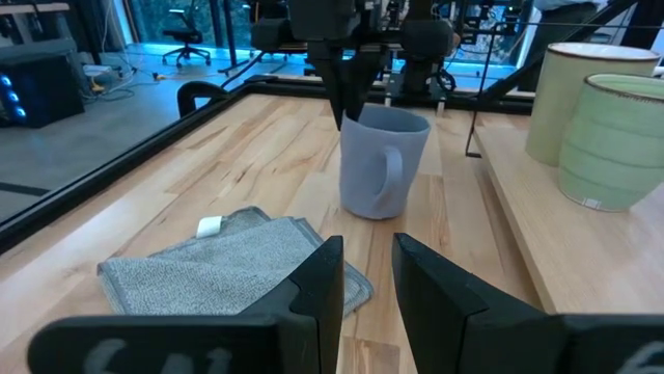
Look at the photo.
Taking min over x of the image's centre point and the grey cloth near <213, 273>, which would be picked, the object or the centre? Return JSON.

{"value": "the object"}

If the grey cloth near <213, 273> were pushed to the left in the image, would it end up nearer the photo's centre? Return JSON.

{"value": "no"}

